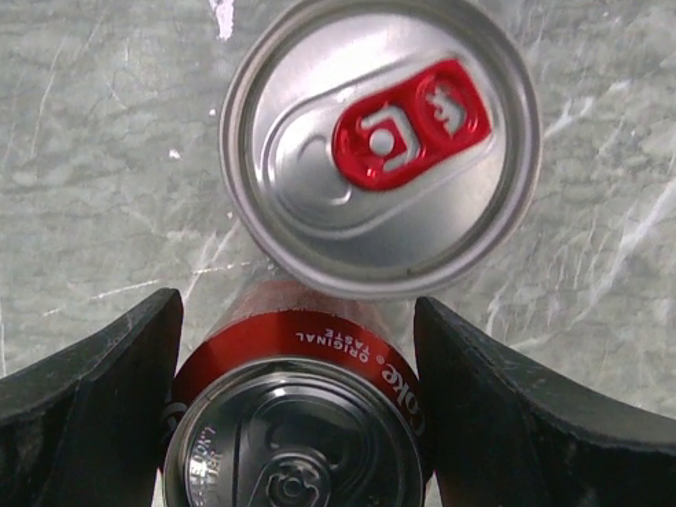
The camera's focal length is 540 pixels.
**Question:** lateral delta fingertips to the upright red Coke can at x=294, y=455
In centimetres, please. Reply in plain English.
**Answer:** Looks like 0.3 cm left.

